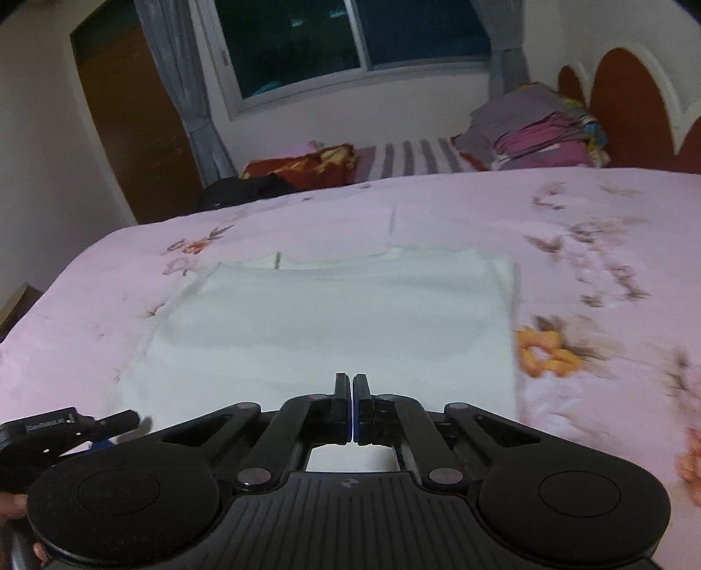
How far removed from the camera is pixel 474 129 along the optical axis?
1.44 m

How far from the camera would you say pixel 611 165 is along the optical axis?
977mm

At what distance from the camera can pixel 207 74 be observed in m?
1.58

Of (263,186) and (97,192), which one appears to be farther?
(97,192)

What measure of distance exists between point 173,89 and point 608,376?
231.5 cm

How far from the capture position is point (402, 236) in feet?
1.33

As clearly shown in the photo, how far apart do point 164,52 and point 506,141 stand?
2.01 meters

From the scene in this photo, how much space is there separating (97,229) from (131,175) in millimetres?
535

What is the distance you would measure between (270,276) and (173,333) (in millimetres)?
142

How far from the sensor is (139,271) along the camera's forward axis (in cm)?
50.9

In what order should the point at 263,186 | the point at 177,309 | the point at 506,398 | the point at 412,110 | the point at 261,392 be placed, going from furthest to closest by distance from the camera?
the point at 412,110 > the point at 263,186 > the point at 177,309 > the point at 261,392 > the point at 506,398

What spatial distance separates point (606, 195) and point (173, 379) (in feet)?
2.15

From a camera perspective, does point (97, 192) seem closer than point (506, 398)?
No

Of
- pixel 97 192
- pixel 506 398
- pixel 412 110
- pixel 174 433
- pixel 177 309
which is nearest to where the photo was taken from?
pixel 174 433

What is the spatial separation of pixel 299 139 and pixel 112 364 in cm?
188.3

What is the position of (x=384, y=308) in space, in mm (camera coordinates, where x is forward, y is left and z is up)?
(313, -33, -4)

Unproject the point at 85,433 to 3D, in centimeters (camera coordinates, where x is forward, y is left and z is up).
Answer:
(17.9, 20.8, -10.2)

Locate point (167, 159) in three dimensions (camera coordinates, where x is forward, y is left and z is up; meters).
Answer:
(1.936, 1.330, 1.055)

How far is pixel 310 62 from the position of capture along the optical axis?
159.2 centimetres

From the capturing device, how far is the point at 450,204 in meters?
0.45

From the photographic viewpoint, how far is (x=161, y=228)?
65.3 centimetres

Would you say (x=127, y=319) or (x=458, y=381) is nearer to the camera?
(x=458, y=381)

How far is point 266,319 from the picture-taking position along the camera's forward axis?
33.5 cm
